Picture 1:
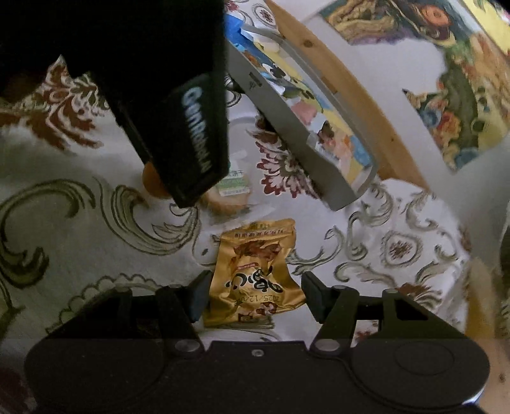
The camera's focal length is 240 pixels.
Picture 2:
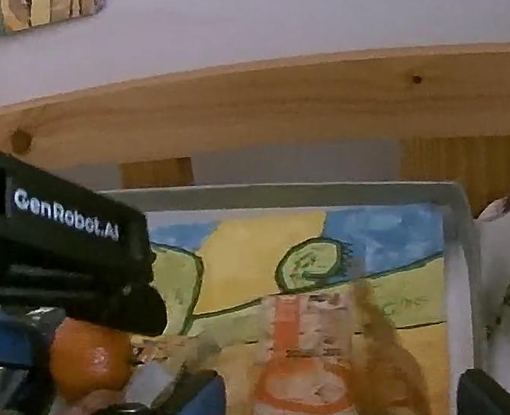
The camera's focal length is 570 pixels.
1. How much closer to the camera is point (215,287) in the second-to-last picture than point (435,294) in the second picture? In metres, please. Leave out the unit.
0.121
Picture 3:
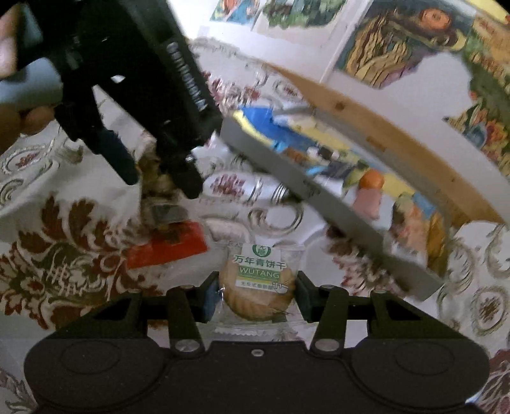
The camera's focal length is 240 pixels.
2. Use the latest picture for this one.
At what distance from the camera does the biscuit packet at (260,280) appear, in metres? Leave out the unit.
0.126
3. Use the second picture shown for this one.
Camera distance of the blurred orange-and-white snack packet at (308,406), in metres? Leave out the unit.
0.169
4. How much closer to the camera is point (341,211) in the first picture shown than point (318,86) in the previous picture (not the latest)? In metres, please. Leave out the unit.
0.063
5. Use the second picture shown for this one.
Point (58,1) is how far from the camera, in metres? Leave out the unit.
0.441
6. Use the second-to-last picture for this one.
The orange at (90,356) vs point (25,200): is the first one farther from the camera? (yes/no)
Yes
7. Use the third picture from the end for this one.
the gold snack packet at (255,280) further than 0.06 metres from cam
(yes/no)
Yes
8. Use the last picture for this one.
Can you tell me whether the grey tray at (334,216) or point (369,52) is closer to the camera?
grey tray at (334,216)
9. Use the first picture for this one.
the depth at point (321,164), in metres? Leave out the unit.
0.252
